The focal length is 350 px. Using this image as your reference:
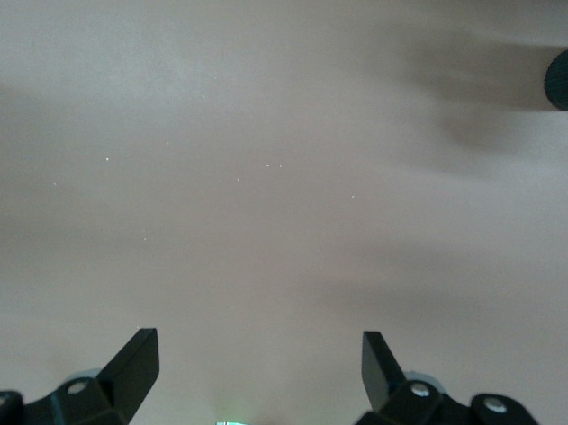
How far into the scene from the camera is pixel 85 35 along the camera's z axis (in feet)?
1.79

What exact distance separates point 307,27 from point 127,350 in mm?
537

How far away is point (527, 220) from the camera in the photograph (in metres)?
0.59

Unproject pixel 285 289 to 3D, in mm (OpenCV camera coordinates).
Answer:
(3, 138, 620)

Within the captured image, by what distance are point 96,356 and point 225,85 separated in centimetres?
55.0

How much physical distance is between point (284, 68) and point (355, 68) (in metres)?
0.11

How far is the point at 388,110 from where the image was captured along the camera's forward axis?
557 millimetres

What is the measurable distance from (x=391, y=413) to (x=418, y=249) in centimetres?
54.6

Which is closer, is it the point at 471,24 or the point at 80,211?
the point at 471,24

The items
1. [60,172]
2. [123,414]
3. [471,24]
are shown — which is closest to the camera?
[123,414]

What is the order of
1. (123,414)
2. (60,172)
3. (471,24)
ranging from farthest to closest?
(60,172) → (471,24) → (123,414)

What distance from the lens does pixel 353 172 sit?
577mm

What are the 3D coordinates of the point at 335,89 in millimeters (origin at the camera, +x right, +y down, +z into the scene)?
(82, -196, 552)

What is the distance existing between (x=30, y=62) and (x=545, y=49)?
0.81m

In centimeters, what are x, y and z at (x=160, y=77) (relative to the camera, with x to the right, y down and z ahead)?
(-19.6, -21.5, 55.4)

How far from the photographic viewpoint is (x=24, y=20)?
54.2 cm

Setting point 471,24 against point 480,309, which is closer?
point 471,24

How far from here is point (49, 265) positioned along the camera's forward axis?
2.034 feet

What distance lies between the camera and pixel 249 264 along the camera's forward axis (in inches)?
24.08

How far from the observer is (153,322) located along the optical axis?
637 mm

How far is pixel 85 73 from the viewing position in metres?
0.56

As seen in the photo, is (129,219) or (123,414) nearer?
(123,414)

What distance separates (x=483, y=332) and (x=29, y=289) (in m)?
0.83
